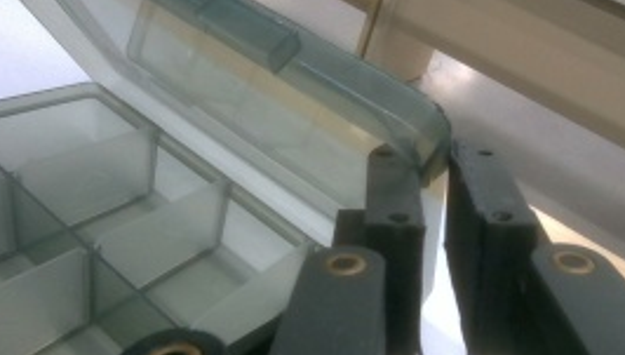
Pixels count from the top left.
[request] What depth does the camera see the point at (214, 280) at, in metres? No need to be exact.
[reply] Around 0.23 m
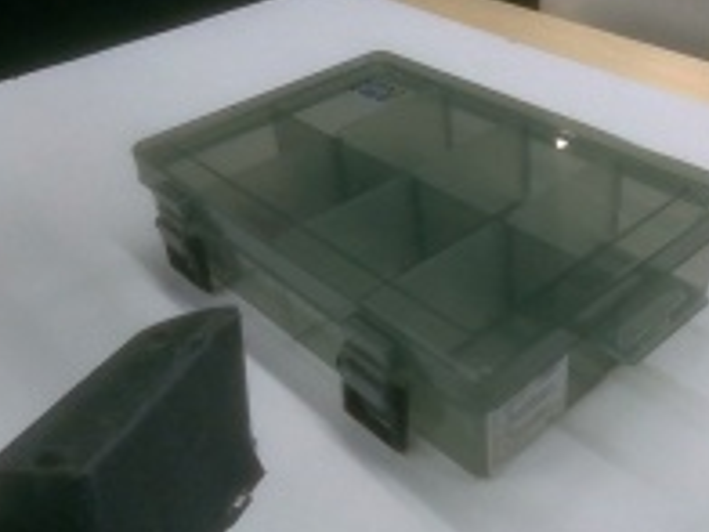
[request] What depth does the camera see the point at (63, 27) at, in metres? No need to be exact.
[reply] Around 0.89 m
